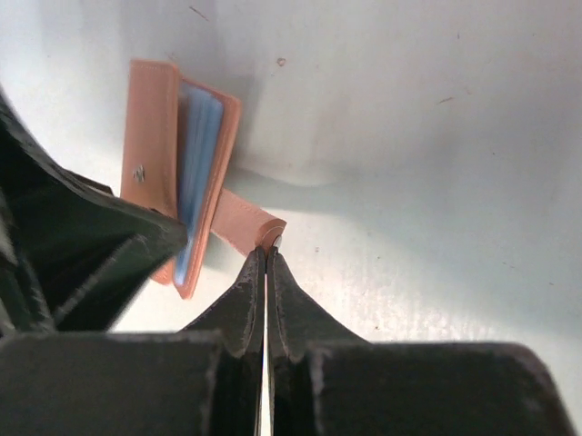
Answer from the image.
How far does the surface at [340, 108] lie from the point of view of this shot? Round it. 17 centimeters
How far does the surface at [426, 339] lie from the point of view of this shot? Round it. 16 centimeters
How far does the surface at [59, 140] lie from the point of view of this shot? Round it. 28 centimeters
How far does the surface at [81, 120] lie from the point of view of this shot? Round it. 26 centimeters
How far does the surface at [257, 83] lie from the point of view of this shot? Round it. 19 centimeters
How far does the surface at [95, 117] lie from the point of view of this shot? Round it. 25 centimeters
